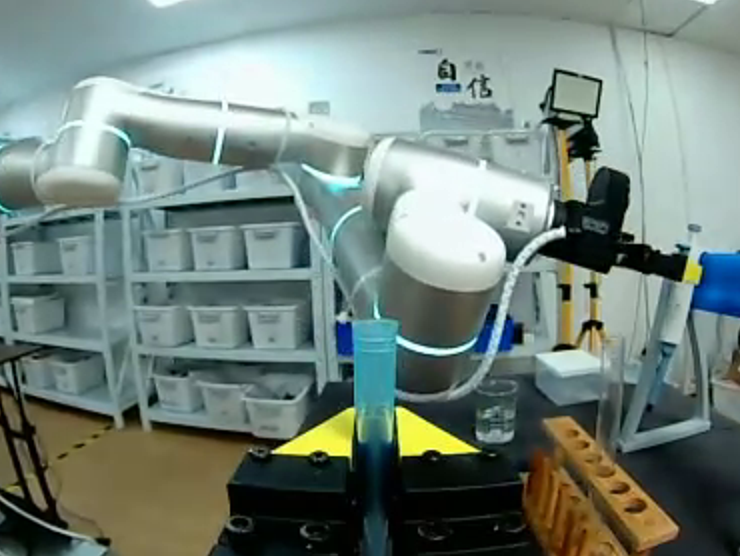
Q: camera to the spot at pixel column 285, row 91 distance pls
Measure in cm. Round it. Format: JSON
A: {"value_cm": 255}
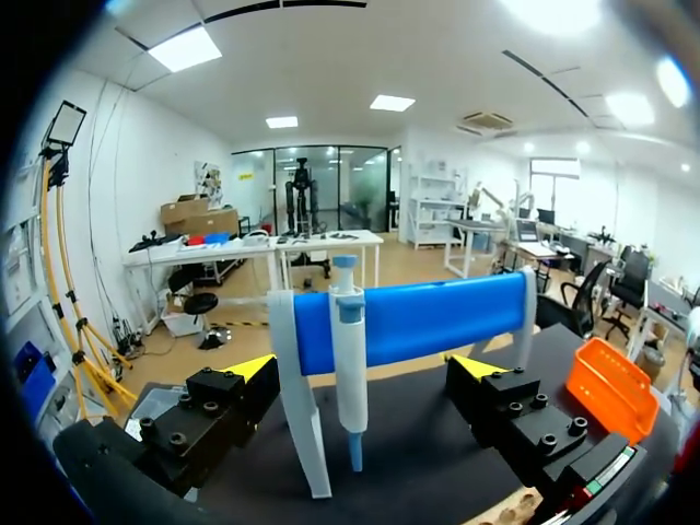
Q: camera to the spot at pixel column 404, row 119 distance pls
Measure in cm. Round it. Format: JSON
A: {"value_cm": 370}
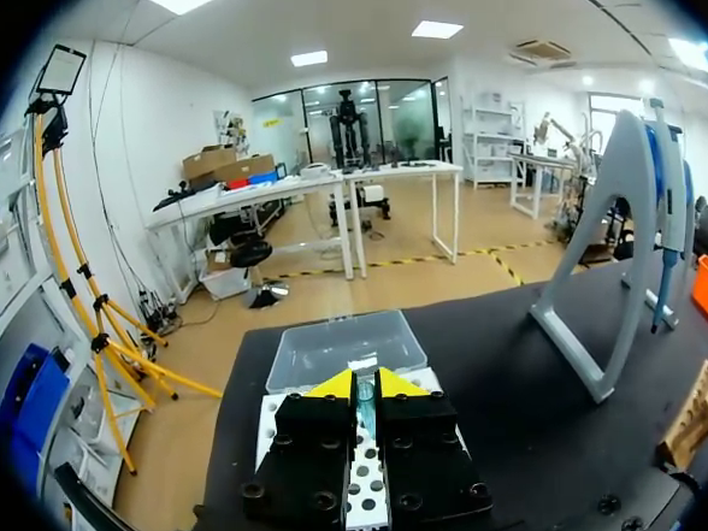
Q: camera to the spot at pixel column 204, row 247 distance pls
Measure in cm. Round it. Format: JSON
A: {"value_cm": 257}
